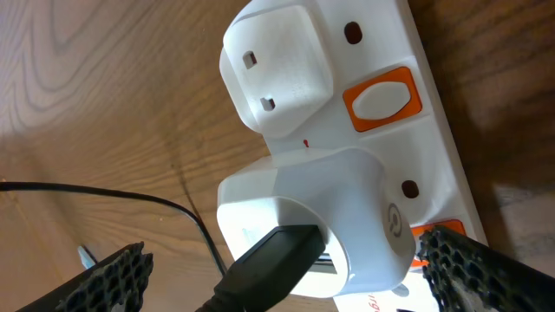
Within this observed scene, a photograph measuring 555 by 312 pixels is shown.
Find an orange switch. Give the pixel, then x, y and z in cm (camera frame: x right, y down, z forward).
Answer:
(381, 97), at (3.4, -1.8, 8.9)

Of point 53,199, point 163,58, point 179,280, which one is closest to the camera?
point 163,58

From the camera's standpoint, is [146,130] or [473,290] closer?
[473,290]

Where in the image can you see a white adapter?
(347, 208)

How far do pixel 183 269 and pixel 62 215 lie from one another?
1.356 feet

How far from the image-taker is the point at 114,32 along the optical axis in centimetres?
20.8

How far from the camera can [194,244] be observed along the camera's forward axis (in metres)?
0.258

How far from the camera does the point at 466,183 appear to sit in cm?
10.1

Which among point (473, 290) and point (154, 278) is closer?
point (473, 290)

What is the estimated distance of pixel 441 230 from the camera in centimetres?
8.9

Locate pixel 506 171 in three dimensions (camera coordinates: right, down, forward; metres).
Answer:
(0.080, 0.006, 0.096)

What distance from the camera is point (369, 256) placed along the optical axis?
0.074 m

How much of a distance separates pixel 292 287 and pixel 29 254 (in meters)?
1.212

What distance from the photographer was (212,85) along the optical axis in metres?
0.168

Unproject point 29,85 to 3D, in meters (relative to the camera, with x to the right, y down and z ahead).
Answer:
(-0.329, -0.093, 0.373)

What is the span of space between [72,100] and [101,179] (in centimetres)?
9.8

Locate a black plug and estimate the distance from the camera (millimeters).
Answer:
[269, 256], 70 millimeters

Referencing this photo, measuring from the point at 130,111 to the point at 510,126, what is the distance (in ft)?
0.816

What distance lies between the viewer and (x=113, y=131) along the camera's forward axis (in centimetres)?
27.1

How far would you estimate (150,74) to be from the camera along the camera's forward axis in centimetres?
20.1
